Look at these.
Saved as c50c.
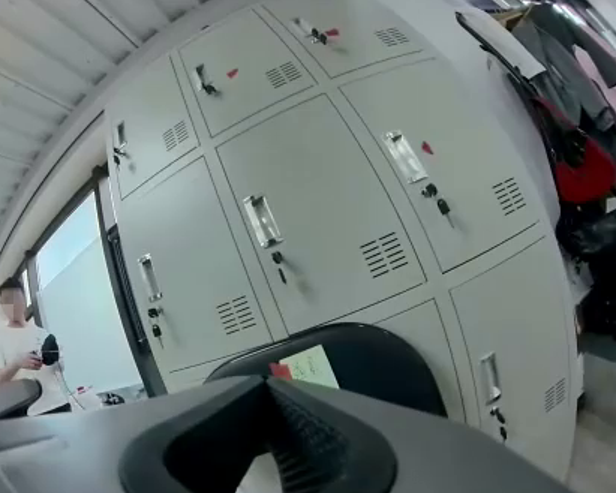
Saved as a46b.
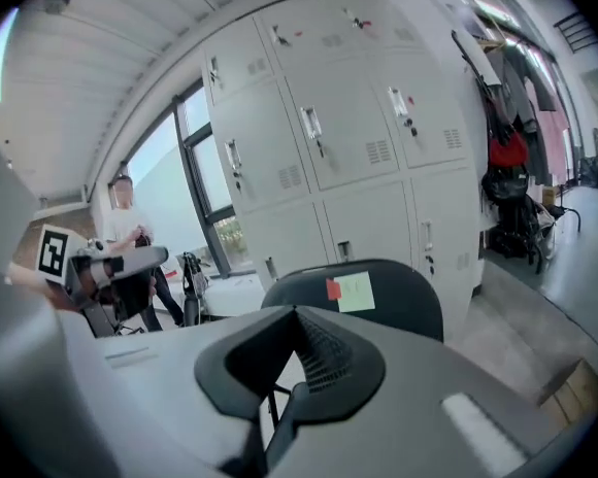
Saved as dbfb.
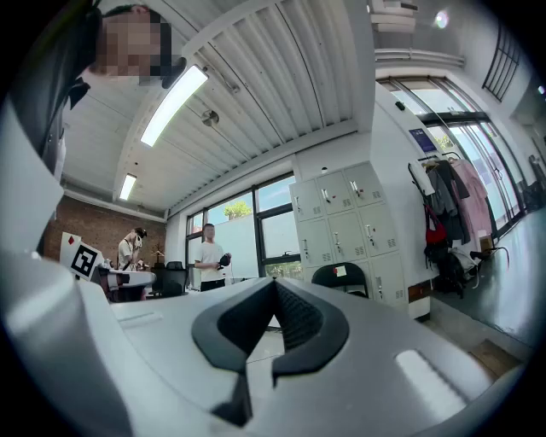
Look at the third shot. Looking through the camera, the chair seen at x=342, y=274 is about 940 mm away.
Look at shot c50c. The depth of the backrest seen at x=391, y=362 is 326 mm.
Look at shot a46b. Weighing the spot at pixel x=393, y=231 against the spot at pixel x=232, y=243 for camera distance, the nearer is the spot at pixel x=393, y=231.
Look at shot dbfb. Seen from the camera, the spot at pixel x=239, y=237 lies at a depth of 2515 mm.
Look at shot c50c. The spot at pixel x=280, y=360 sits 347 mm from the camera.
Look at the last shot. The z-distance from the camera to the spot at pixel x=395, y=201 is 1210 mm.
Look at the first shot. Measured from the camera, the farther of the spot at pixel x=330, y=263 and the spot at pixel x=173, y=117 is the spot at pixel x=173, y=117.
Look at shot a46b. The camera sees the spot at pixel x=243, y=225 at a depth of 554 mm.
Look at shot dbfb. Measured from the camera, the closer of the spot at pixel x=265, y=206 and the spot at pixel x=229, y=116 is the spot at pixel x=229, y=116.
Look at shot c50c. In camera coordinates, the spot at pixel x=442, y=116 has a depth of 408 mm.
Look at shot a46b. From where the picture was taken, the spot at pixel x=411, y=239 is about 457 mm away.
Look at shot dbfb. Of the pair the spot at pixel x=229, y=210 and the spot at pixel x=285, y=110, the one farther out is the spot at pixel x=229, y=210.
